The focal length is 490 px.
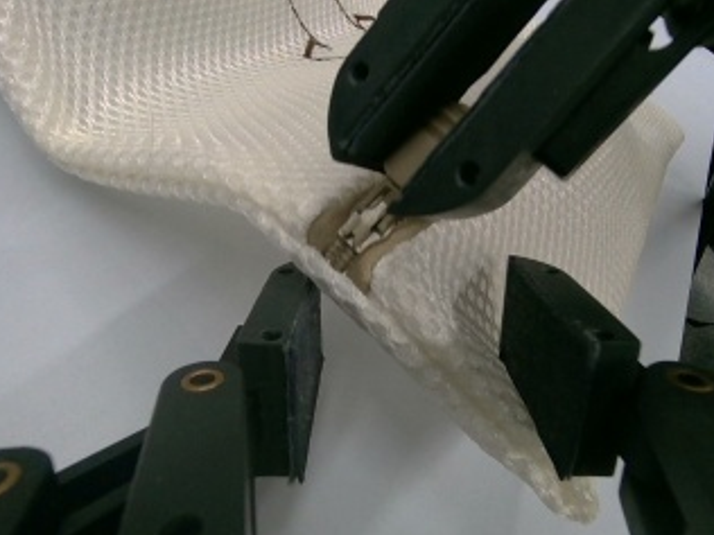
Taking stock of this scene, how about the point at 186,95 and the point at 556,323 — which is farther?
the point at 186,95

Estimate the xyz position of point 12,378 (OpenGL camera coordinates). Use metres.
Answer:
(-0.074, -0.024, -0.105)

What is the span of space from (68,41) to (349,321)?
0.101 meters

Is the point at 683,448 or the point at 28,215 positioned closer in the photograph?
the point at 683,448

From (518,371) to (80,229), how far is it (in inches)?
4.50

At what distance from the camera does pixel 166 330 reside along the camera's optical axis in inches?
4.81

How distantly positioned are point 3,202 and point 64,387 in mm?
55

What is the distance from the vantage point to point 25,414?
0.334 feet

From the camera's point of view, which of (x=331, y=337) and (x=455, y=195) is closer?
(x=455, y=195)

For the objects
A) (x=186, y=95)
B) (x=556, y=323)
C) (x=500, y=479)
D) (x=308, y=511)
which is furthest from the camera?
(x=186, y=95)

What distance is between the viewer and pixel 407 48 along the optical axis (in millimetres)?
66

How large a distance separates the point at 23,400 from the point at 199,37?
12.6cm

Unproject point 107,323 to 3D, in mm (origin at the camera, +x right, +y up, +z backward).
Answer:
(-60, -14, -118)

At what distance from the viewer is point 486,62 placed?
0.253 ft

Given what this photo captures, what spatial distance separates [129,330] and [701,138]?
0.364 metres

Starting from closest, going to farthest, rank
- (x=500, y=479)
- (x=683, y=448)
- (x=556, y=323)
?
(x=683, y=448), (x=556, y=323), (x=500, y=479)

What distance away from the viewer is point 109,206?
0.448ft

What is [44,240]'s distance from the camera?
12.5 cm

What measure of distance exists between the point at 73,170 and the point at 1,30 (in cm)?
3.2

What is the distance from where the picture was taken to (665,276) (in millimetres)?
223

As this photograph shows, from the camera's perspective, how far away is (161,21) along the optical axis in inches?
6.03

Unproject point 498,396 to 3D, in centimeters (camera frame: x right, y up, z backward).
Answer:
(2.4, -2.2, -8.5)

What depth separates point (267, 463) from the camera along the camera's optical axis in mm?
70
